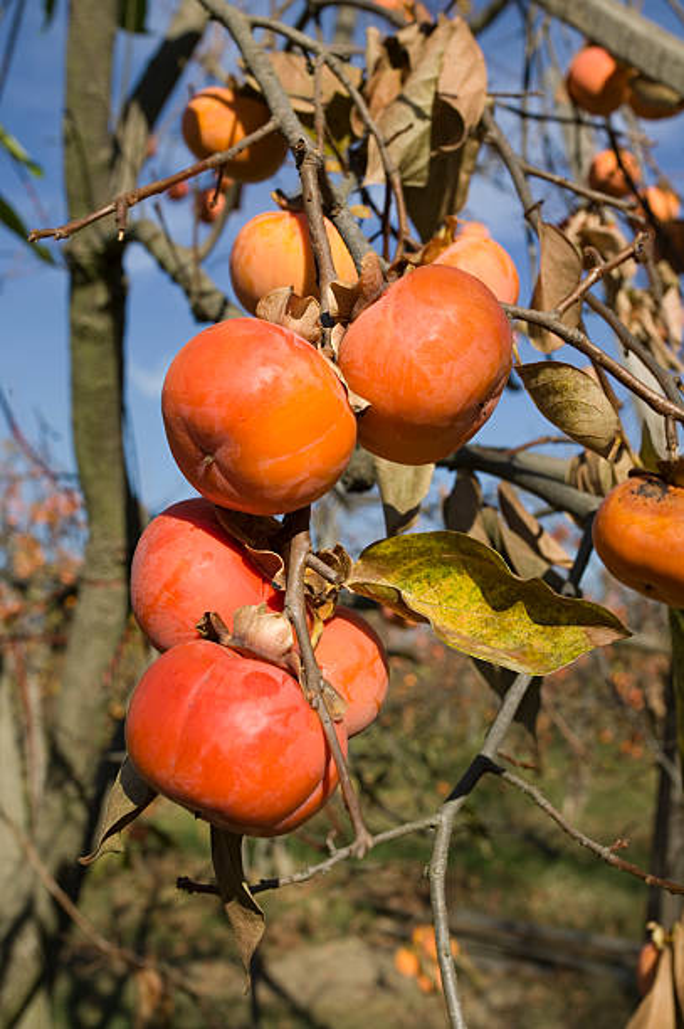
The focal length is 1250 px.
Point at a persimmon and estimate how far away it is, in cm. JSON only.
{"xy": [227, 738], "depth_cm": 39.3}
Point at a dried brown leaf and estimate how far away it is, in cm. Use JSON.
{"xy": [555, 283], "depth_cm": 57.1}
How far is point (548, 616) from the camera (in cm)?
43.4
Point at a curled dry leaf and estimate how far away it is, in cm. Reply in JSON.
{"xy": [483, 602], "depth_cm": 44.0}
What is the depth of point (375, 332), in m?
0.417
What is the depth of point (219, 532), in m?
0.438
